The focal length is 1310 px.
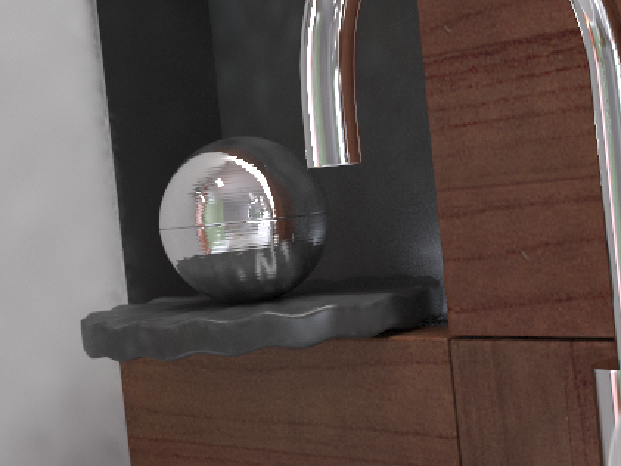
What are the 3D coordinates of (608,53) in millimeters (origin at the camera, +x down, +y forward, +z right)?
(-77, 552, 128)

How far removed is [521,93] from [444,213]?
0.08m

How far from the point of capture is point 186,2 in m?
1.00

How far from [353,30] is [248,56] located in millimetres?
555

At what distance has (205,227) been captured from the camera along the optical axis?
769 mm

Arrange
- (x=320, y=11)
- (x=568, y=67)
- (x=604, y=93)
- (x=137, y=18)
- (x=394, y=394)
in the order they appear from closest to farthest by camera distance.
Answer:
(x=320, y=11) → (x=604, y=93) → (x=568, y=67) → (x=394, y=394) → (x=137, y=18)

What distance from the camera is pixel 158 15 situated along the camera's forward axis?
0.98 meters

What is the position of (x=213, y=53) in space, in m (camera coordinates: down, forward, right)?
(-0.14, 1.02, -0.07)

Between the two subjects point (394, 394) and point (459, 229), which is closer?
point (459, 229)

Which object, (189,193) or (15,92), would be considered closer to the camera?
(189,193)

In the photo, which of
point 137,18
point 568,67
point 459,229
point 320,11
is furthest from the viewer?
point 137,18

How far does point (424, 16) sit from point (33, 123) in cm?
32

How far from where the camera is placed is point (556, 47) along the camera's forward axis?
641 mm

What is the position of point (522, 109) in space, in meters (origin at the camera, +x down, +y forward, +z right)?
(-0.06, 0.66, 0.11)

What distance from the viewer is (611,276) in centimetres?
56

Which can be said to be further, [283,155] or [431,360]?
[283,155]

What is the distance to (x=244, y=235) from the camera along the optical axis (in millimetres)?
765

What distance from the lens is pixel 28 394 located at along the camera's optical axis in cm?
90

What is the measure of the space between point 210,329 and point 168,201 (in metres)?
0.10

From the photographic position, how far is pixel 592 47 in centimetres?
55

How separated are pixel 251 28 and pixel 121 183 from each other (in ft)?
0.50

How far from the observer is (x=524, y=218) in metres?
0.67

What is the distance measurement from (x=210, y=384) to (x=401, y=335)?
175 mm
